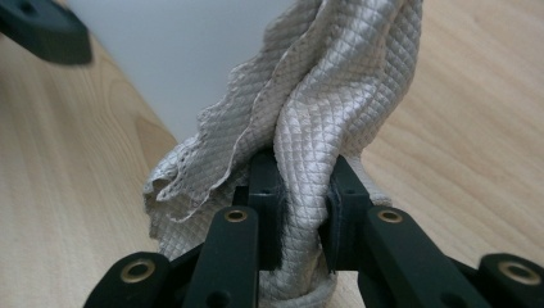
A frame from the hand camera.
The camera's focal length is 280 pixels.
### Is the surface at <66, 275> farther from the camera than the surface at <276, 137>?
Yes

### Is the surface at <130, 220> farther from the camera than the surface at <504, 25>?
No

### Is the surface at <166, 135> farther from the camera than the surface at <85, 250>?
Yes

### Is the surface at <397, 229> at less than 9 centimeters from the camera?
Yes

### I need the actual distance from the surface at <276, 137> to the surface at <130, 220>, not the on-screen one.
Approximately 11.8 centimeters

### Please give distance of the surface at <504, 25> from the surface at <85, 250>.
Approximately 30.0 centimeters

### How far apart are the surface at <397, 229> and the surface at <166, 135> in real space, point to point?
Approximately 15.3 centimeters

